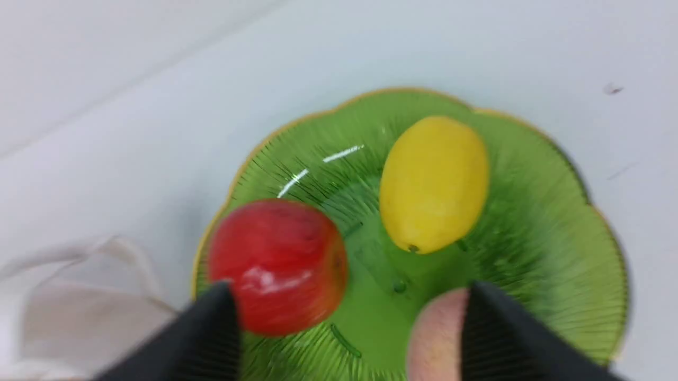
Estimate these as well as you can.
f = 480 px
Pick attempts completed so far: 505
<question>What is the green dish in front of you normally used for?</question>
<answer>Holding or serving food</answer>
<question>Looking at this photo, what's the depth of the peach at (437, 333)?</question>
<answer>24.3 centimetres</answer>
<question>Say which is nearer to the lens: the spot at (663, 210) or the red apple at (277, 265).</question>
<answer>the red apple at (277, 265)</answer>
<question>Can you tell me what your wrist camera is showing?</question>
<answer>A green dish with a scalloped edge holds a red, a yellow and a pinkish fruit-like object, with your blurry dark gripper fingers at the bottom of the view.</answer>
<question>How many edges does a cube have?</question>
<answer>12 edges</answer>
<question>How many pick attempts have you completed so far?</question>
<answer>505 pick attempts</answer>
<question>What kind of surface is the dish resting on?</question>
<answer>It is resting on a plain white surface.</answer>
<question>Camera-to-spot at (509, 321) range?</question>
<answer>9.3 centimetres</answer>
